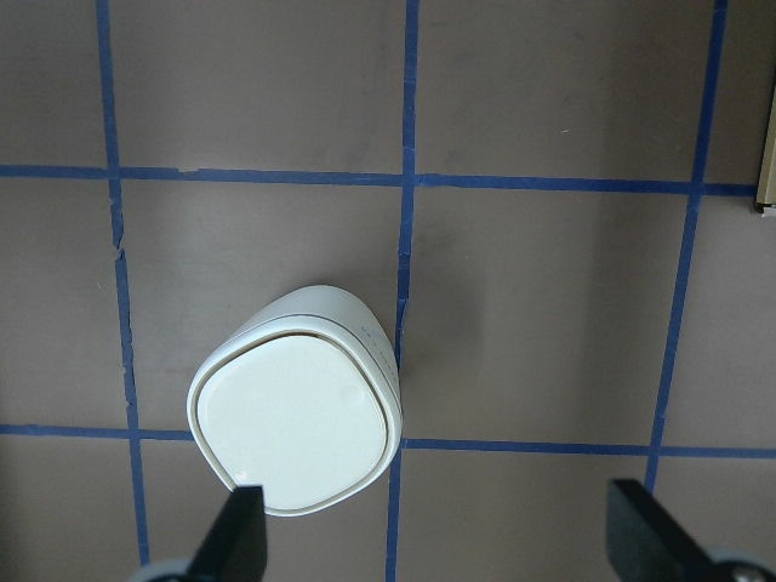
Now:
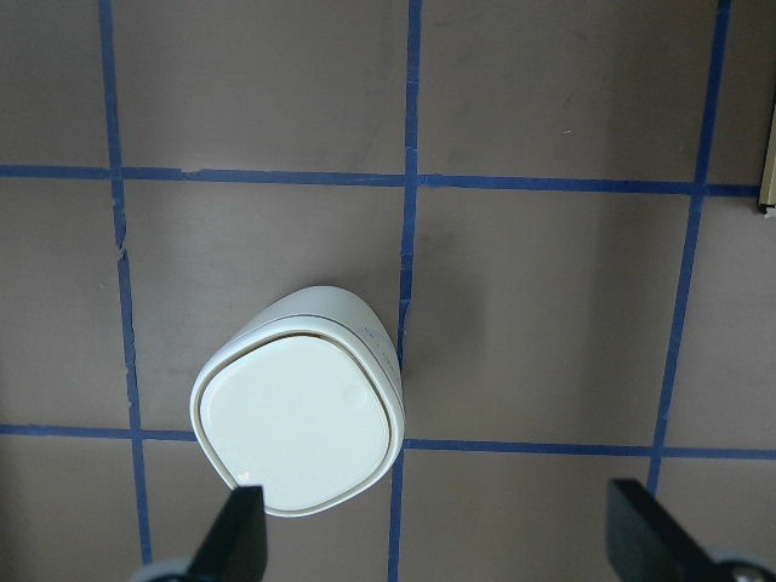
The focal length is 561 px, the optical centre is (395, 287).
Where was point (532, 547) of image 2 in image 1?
[530, 546]
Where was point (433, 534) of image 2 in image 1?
[431, 533]
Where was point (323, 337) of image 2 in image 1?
[320, 337]
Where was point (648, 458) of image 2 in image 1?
[645, 458]
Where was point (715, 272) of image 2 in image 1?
[713, 271]
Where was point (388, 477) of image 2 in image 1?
[386, 476]
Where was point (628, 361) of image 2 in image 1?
[626, 361]
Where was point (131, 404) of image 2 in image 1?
[129, 404]
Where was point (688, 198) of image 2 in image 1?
[685, 197]
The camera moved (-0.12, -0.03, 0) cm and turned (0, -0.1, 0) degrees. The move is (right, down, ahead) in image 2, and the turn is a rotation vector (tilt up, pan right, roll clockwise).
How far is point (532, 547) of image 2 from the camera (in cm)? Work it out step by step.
Same point in image 1: (530, 546)
Lens distortion: small
Corrected for the turn = (530, 546) rotated by (0, 0.1, 0) degrees = (531, 546)
Shift in x = 531 − 532 = -1 px, too small to triangulate
Estimated depth ≈ 54.1 cm
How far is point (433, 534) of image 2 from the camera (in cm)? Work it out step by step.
Same point in image 1: (431, 533)
Lens distortion: small
Corrected for the turn = (431, 533) rotated by (0, 0.1, 0) degrees = (432, 533)
Shift in x = 432 − 433 = -1 px, too small to triangulate
Estimated depth ≈ 54.0 cm
